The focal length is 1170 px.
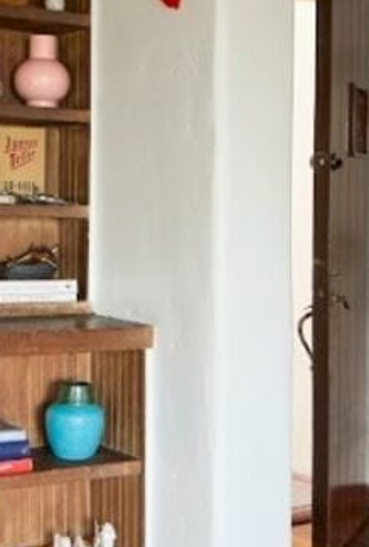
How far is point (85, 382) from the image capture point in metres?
3.45

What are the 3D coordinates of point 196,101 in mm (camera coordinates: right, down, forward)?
(32, -462, 3122)

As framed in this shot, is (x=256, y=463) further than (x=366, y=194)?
No

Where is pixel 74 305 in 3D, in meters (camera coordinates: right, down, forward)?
(-0.33, 0.09, 3.47)

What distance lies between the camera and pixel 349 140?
4.03 meters

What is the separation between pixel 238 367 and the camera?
123 inches

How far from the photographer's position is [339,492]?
13.2 feet

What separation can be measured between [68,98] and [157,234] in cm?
57

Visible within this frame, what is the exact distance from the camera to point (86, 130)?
3500mm

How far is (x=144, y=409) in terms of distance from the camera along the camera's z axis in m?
3.31

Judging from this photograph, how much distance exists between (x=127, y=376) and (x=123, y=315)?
174 mm

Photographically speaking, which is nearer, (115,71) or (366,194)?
(115,71)

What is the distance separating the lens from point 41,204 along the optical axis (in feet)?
11.1

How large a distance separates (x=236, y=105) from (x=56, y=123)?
0.70 metres

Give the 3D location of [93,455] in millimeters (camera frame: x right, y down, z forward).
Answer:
(-258, 511, 3340)

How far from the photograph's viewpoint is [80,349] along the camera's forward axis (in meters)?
3.16

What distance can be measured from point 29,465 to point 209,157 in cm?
95

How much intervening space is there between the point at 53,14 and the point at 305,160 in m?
2.51

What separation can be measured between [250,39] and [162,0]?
0.29 meters

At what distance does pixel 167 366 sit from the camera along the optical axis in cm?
326
